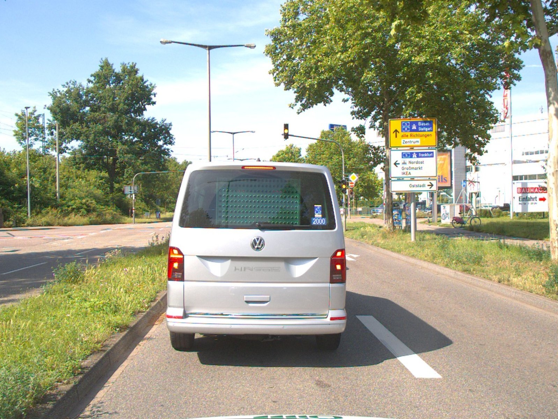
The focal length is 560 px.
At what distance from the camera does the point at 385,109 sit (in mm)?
27127

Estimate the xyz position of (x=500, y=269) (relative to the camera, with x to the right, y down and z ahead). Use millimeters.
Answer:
(4943, 1271, 12683)

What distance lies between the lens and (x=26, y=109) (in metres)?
50.2

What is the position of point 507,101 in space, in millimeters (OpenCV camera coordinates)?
(15767, -7135, 39165)

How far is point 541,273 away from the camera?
10.9 meters

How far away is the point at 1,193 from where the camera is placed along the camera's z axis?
50.8m

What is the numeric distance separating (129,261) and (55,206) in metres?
46.0

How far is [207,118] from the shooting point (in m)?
31.4

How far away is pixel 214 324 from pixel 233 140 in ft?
207

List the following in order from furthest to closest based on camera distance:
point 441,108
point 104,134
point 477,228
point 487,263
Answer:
1. point 104,134
2. point 477,228
3. point 441,108
4. point 487,263

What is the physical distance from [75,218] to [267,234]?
5231 centimetres

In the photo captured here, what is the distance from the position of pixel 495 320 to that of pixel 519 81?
20.2m

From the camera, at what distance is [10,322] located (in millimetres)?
6443

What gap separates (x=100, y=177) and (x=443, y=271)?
7209 cm

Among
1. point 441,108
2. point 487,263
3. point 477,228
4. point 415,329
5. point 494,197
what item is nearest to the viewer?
point 415,329

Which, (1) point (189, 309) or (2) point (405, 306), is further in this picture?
(2) point (405, 306)

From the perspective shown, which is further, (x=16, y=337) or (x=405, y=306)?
(x=405, y=306)

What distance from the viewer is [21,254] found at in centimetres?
2215

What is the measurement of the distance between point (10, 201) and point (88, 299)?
4905cm

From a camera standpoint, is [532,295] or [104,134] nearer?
[532,295]

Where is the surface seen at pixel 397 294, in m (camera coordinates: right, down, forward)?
(2.15, 1.46, 10.29)

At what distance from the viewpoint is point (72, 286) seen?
8947 millimetres

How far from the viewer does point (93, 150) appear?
73775mm
